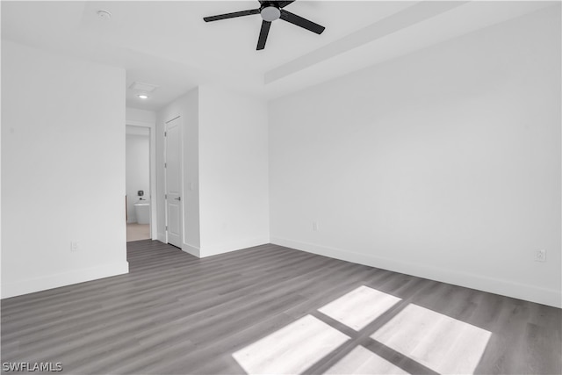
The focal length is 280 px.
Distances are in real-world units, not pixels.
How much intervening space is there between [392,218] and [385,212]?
0.40 ft

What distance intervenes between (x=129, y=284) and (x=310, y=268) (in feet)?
7.34

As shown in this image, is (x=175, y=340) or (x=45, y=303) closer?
(x=175, y=340)

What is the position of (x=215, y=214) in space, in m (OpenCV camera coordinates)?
(-1.08, 0.45, 4.57)

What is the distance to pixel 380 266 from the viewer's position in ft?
12.2

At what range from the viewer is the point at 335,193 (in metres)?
4.28

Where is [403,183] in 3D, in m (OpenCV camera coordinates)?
(1.54, -0.06, 3.49)

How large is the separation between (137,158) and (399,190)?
8.06 metres

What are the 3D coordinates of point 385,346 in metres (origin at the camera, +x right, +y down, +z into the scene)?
(0.73, 1.12, 1.96)

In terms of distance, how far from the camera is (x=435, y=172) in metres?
3.20

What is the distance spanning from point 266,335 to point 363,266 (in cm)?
212

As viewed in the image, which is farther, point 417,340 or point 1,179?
point 1,179

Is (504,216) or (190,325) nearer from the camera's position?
(190,325)

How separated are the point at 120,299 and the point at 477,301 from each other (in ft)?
11.5

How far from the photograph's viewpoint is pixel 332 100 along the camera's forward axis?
426 centimetres

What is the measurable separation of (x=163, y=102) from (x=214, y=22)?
8.92 ft

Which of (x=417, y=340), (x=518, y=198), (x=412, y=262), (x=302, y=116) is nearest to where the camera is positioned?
(x=417, y=340)

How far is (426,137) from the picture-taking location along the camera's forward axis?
129 inches

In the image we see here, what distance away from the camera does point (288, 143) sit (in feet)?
16.4

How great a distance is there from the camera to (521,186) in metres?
2.66

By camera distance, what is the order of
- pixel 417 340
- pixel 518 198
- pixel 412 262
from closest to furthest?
pixel 417 340 → pixel 518 198 → pixel 412 262

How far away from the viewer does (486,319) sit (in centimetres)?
231

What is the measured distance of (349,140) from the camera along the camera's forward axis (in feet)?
13.4
